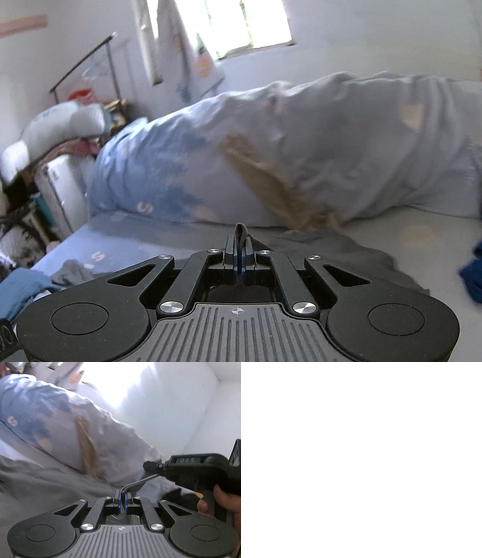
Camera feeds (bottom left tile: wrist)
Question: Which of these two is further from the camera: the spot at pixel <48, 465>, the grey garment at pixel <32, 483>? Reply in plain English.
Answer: My answer is the spot at pixel <48, 465>.

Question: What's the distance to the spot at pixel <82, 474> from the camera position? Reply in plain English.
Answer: Its depth is about 48.1 centimetres.

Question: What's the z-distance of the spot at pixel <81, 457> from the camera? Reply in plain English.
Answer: The spot at pixel <81, 457> sits about 46.4 centimetres away.

